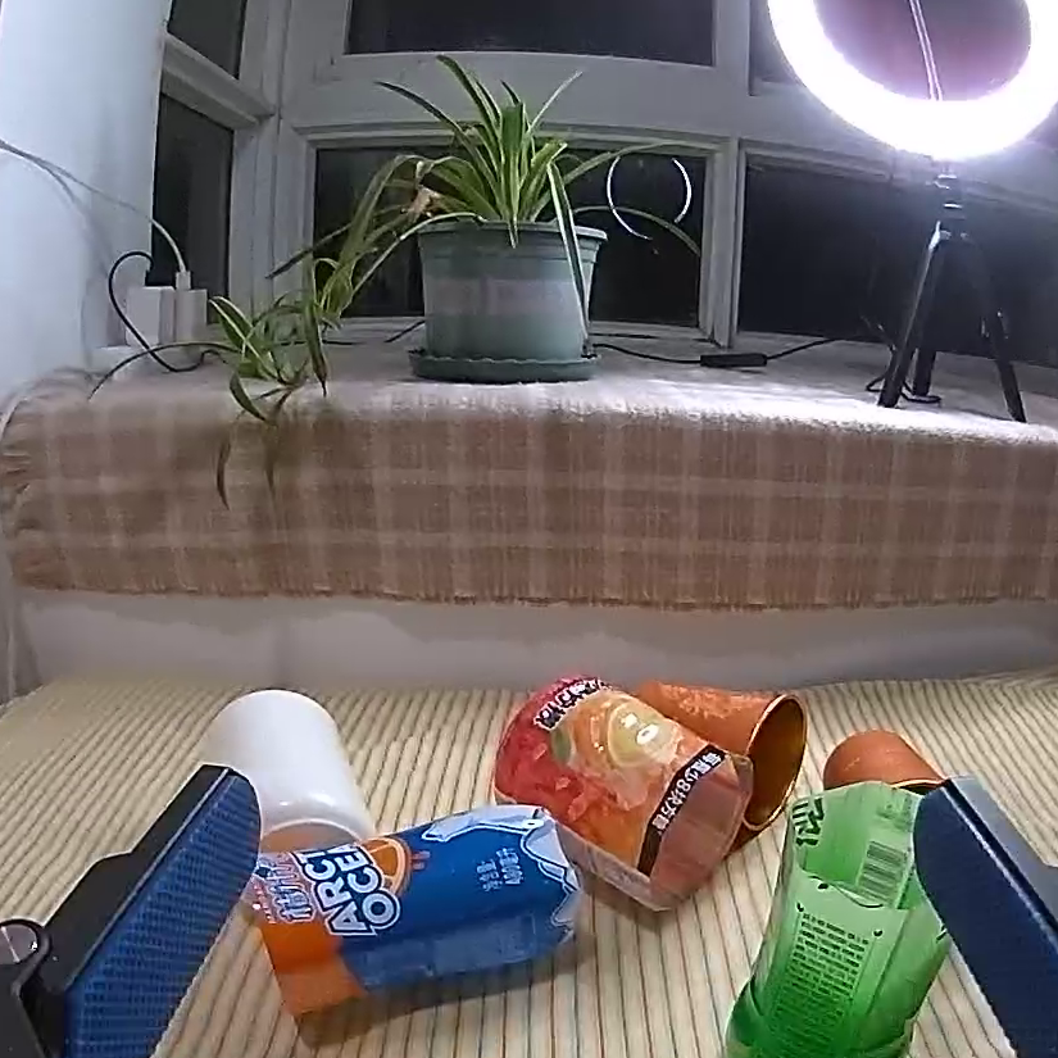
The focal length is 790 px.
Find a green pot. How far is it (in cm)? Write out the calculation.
Position in the image: (502, 296)
Opposite edges: (423, 293), (587, 293)
Span in the image = 587 - 423 = 164 px
Real span ≈ 12.4 cm
Depth = focal length × real span / span in the image = 790 × 12.4 / 164 = 59.7 cm
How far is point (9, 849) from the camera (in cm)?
31.4
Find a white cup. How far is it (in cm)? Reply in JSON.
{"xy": [273, 736], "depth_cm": 33.5}
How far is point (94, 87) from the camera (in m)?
0.513
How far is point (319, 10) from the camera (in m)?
0.974
